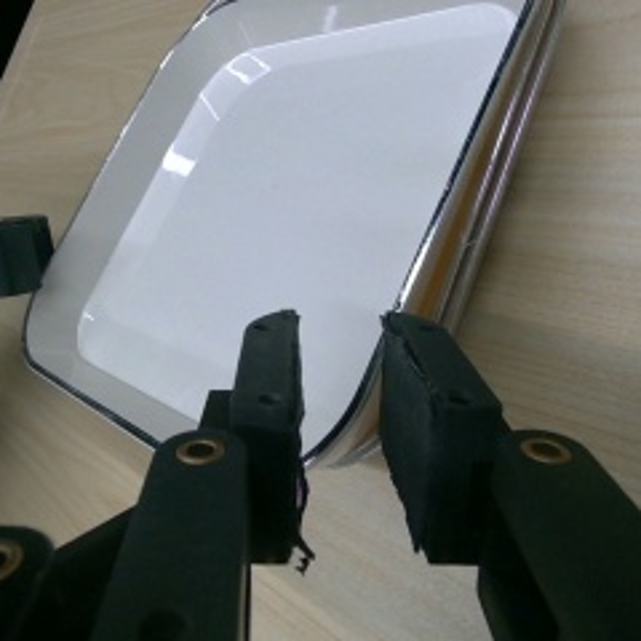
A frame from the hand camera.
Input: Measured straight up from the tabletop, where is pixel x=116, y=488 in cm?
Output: Its height is 0.0 cm.
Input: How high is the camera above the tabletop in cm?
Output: It's 13.7 cm up.
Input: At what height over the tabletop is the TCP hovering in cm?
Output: The drop is 4.7 cm.
